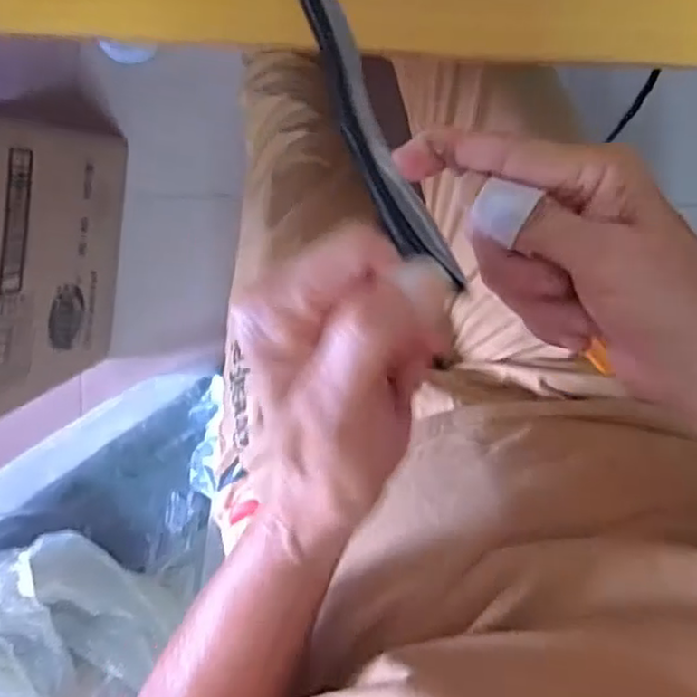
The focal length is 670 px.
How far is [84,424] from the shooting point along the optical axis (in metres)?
0.85

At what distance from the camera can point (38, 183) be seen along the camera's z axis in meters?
0.64

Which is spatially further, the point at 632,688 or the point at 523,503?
the point at 523,503

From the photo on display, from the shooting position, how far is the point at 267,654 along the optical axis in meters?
0.28

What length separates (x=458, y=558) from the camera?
0.32m

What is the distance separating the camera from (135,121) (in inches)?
34.19

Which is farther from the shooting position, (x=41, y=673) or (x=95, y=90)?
(x=95, y=90)

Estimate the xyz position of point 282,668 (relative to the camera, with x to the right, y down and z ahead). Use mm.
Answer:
(-25, 124, 294)

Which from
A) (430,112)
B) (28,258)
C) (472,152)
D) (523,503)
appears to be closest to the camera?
(472,152)

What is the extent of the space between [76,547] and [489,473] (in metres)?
0.55

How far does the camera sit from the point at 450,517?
13.40 inches

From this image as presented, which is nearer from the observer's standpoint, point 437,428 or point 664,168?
point 437,428

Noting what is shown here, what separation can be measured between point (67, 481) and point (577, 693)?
70.8 cm

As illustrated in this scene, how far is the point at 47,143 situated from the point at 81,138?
0.08 meters

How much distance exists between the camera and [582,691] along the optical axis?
0.785ft

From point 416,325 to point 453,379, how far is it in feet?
0.84

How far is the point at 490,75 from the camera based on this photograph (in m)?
0.41

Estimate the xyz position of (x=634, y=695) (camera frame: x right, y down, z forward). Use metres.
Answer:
(0.096, 0.112, 0.234)

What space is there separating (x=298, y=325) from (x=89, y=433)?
735mm

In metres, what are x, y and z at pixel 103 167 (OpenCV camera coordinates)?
(-0.276, -0.210, 0.752)

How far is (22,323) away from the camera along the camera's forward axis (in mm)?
664

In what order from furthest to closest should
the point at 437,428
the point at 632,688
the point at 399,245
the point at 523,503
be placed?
the point at 437,428
the point at 523,503
the point at 632,688
the point at 399,245

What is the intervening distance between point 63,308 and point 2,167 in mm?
185
